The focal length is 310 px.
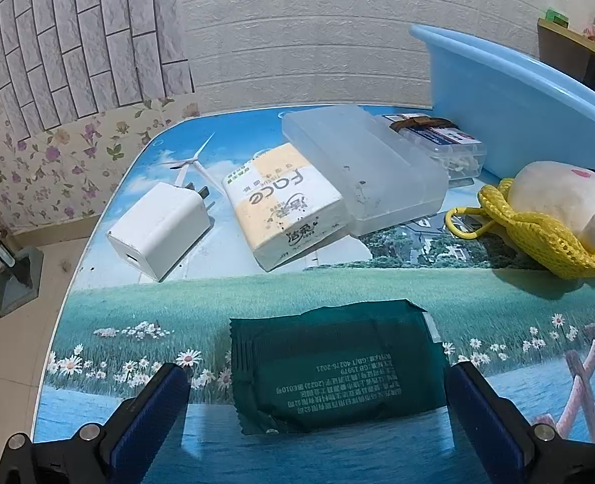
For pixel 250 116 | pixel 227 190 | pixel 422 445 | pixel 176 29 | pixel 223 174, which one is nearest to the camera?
pixel 422 445

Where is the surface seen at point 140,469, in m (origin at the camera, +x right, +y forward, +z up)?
(-0.045, 0.060, -0.061)

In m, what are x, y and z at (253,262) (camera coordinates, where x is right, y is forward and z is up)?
(-0.022, 0.151, -0.010)

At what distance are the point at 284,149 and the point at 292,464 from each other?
0.498 ft

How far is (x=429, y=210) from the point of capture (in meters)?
0.161

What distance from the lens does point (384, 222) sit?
0.154 meters

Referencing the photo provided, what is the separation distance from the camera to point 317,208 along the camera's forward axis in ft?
0.437

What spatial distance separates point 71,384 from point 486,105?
284 millimetres

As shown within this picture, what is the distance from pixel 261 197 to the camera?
14.7 centimetres

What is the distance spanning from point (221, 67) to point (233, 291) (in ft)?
2.221

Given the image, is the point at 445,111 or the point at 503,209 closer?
the point at 503,209

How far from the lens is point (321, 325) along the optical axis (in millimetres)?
119

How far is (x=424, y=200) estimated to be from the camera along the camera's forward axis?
0.504ft

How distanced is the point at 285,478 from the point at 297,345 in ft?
0.167

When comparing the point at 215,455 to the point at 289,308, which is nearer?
the point at 215,455

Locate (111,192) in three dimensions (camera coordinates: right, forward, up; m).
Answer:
(-0.606, 0.865, 0.175)

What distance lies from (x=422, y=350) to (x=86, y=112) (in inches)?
36.76

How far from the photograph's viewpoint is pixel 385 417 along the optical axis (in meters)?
0.095

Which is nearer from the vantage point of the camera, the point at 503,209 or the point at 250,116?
the point at 503,209

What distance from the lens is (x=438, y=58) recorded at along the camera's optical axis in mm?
181

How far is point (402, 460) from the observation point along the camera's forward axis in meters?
0.083

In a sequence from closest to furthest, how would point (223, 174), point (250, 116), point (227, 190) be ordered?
point (227, 190), point (223, 174), point (250, 116)

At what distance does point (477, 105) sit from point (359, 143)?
0.092 m
